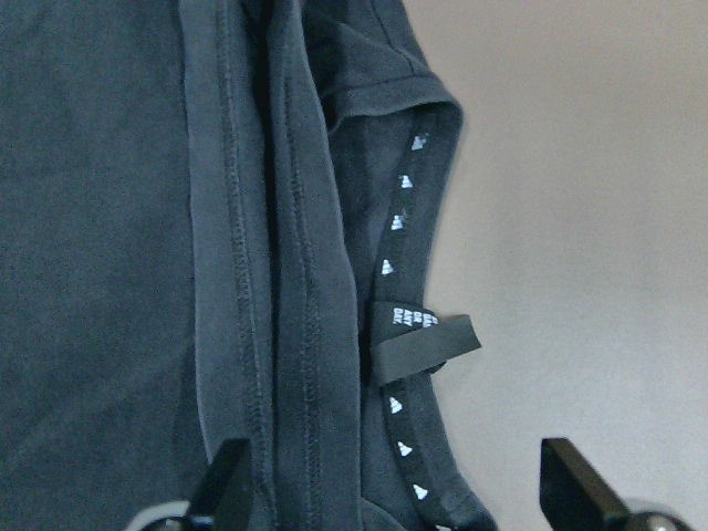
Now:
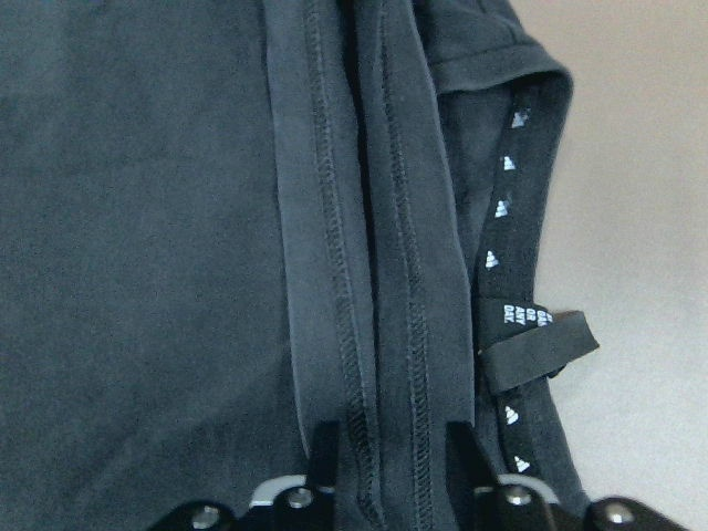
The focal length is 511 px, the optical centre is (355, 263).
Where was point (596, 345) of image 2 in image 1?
[479, 345]
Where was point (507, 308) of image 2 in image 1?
[396, 310]
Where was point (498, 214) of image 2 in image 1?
[394, 227]
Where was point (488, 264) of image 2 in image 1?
[384, 271]
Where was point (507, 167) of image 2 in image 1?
[404, 185]
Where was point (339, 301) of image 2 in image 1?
[240, 301]
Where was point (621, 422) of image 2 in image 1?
[498, 414]
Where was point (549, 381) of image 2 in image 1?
[431, 375]
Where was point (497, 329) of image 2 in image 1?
[386, 328]
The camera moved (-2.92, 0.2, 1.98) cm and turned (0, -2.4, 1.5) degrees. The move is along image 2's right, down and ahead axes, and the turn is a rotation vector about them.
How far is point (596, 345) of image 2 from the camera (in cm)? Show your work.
In image 1: (479, 345)
Lens distortion: small
With the camera's turn undone = (479, 345) rotated by (0, 2.4, -1.5) degrees = (504, 342)
Shift in x = 504 - 596 = -92 px
Pixels from centre = 504 - 355 = 149 px
Depth = (focal length * move right - pixels from centre * move ahead) / shift = (511 * (-2.92) - 149 * 1.98) / (-92) = (-1492.12 - 295.02) / (-92) = -1787.14 / (-92) = 19.4 cm
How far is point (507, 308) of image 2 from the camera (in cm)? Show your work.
In image 1: (396, 310)
Lens distortion: small
With the camera's turn undone = (396, 310) rotated by (0, 2.4, -1.5) degrees = (419, 309)
Shift in x = 419 - 507 = -88 px
Pixels from centre = 419 - 355 = 64 px
Depth = (focal length * move right - pixels from centre * move ahead) / shift = (511 * (-2.92) - 64 * 1.98) / (-88) = (-1492.12 - 126.72) / (-88) = -1618.84 / (-88) = 18.4 cm
